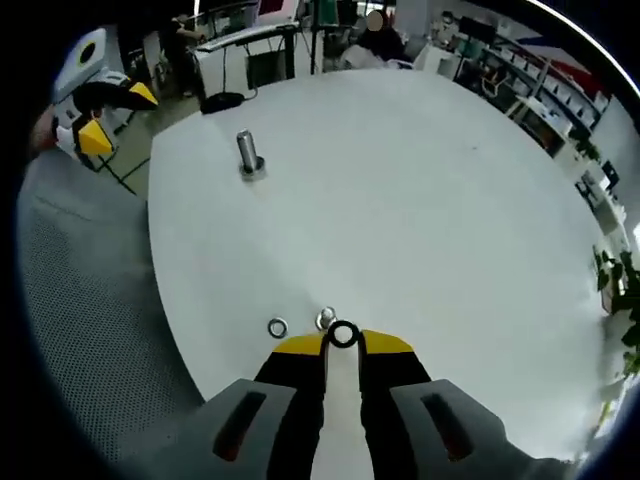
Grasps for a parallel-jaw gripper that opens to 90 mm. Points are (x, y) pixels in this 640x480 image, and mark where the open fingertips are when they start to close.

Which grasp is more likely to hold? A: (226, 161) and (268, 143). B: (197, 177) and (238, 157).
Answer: A

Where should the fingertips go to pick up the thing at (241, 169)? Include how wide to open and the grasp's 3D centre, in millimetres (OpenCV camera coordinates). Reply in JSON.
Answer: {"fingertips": [[237, 161], [260, 146]], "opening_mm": 37, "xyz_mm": [-106, -105, 233]}

